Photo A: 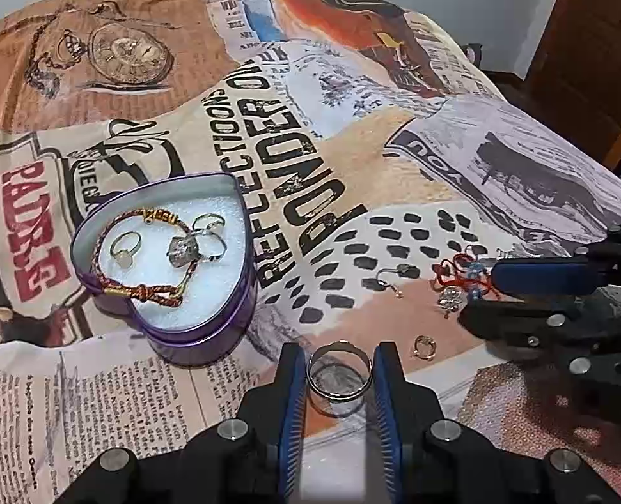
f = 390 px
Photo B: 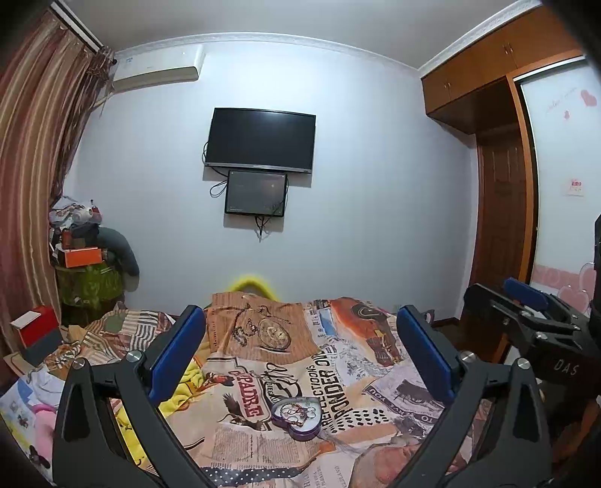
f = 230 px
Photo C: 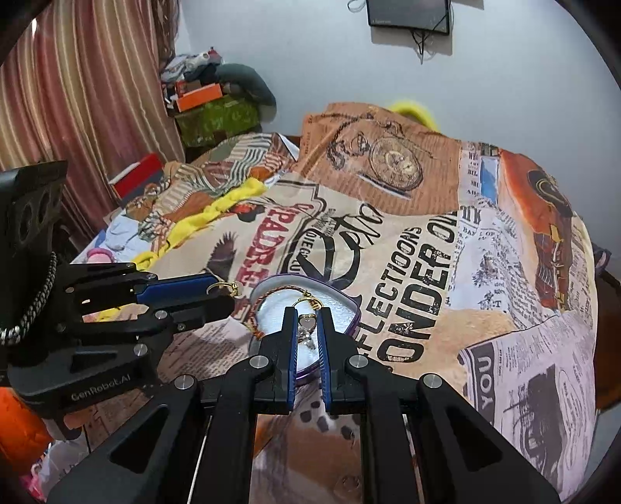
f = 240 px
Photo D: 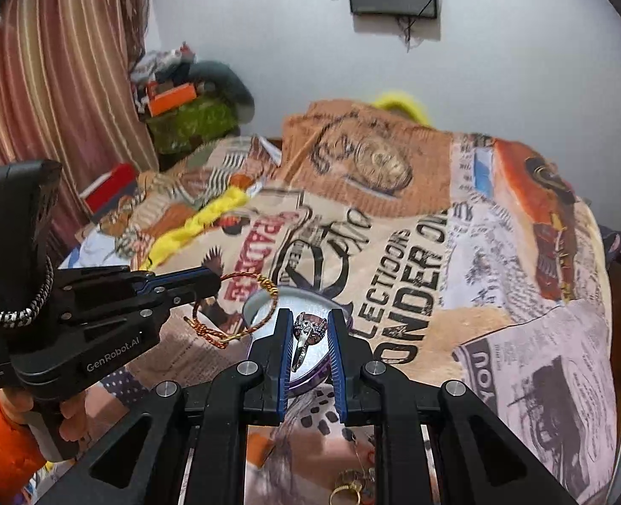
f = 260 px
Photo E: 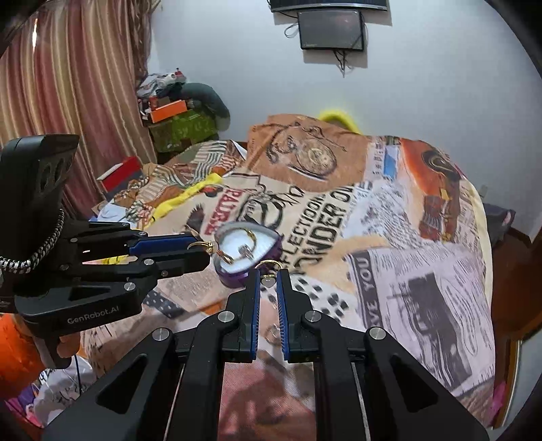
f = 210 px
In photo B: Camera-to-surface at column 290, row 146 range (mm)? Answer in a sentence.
Seen from the camera, the surface at column 290, row 146 lies at a depth of 1469 millimeters.
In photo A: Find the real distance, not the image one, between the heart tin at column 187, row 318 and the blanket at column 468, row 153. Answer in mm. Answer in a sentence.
The actual distance between the heart tin at column 187, row 318 and the blanket at column 468, row 153 is close to 241 millimeters.
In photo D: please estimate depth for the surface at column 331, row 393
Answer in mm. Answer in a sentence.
The distance from the camera to the surface at column 331, row 393 comes out to 189 millimeters.
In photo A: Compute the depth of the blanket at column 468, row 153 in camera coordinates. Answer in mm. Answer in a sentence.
The distance from the camera to the blanket at column 468, row 153 comes out to 286 millimeters.
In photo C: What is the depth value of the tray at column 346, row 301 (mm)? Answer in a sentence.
The distance from the camera to the tray at column 346, row 301 comes out to 201 millimeters.
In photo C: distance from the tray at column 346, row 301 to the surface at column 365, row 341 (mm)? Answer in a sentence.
The segment joining the tray at column 346, row 301 and the surface at column 365, row 341 has a length of 44 millimeters.
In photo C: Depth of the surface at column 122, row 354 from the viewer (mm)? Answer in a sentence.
The distance between the lens and the surface at column 122, row 354 is 76 millimeters.
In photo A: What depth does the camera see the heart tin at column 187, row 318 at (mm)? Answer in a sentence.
The distance from the camera to the heart tin at column 187, row 318 is 167 millimeters.
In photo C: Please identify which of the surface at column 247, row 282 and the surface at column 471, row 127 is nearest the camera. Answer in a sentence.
Between the surface at column 247, row 282 and the surface at column 471, row 127, the one that comes first in depth is the surface at column 247, row 282.
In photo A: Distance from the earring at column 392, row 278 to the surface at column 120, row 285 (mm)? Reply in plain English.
Straight-line distance, the surface at column 120, row 285 to the earring at column 392, row 278: 123 millimeters.
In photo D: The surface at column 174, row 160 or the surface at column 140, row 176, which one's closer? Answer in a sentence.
Of the surface at column 140, row 176 and the surface at column 174, row 160, the one in front from the camera's view is the surface at column 140, row 176.
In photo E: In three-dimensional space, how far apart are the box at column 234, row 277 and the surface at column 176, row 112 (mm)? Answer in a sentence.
The distance separating the box at column 234, row 277 and the surface at column 176, row 112 is roughly 1503 millimeters.
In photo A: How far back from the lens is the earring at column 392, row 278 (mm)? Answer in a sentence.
Looking through the camera, the earring at column 392, row 278 is about 173 millimeters away.
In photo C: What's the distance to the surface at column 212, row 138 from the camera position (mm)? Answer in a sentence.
Judging by eye, the surface at column 212, row 138 is 1300 millimeters from the camera.
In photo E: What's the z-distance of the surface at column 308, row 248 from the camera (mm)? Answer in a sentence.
From where the picture was taken, the surface at column 308, row 248 is about 308 millimeters away.
